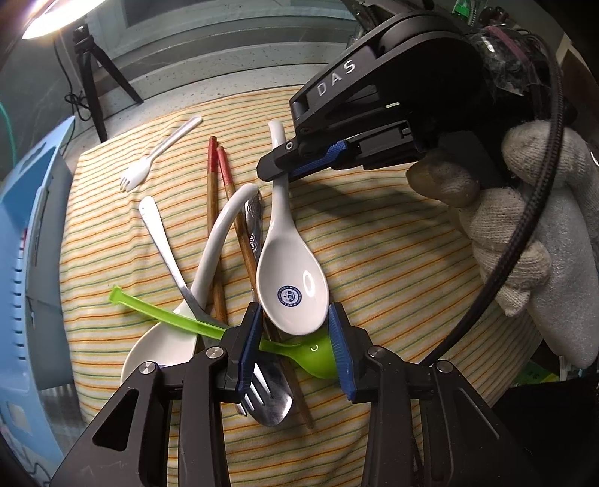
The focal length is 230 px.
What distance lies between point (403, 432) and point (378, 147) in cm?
14.8

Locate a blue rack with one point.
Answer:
[30, 232]

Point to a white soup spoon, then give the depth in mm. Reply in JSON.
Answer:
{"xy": [290, 277], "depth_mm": 135}

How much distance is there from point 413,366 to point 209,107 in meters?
0.280

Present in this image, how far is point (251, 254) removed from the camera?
0.145m

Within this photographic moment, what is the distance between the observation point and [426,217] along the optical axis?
0.548 feet

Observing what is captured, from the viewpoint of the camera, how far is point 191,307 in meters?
0.125

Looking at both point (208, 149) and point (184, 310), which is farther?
point (208, 149)

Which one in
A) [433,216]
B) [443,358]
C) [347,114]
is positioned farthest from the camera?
[433,216]

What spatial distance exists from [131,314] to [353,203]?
183 mm

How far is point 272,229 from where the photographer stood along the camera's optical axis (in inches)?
5.69

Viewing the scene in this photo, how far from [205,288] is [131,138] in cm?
20.3

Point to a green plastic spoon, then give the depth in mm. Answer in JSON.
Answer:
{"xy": [318, 352], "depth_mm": 114}

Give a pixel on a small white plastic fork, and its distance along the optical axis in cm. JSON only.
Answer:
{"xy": [140, 171], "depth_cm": 16.9}

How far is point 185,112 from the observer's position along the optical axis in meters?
0.201

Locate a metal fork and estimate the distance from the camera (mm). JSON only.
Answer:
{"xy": [259, 376], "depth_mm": 106}

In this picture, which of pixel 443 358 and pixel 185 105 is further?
pixel 185 105

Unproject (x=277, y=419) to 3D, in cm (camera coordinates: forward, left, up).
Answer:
(10.0, 1.0, -9.2)

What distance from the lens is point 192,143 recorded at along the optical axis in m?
0.188

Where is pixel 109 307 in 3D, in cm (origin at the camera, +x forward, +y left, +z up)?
(12.6, 13.9, -4.3)

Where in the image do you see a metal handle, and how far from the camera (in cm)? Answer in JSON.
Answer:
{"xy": [165, 247], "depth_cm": 14.5}

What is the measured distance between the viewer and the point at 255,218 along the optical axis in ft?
0.524

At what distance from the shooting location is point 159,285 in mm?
137
